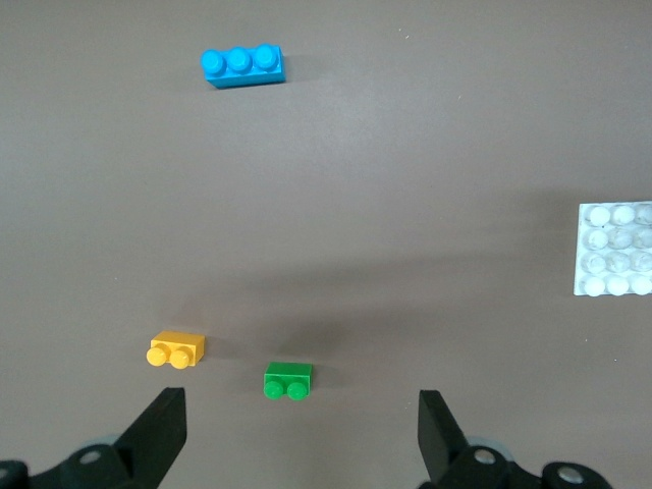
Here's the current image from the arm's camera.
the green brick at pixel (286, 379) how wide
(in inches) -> 2.5 inches
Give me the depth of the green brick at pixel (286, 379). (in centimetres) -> 53.9 centimetres
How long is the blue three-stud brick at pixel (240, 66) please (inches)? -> 3.7 inches
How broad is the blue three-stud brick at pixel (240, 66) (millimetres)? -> 47 millimetres
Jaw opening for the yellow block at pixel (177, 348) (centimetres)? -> 7.0 centimetres
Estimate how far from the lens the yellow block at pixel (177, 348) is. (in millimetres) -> 532 millimetres
